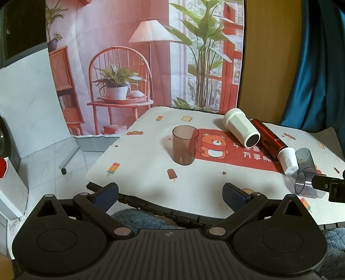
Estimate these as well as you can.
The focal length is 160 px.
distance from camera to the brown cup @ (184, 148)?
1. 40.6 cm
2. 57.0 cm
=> 1
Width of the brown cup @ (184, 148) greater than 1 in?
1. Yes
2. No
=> 1
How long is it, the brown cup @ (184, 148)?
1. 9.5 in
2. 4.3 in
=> 2
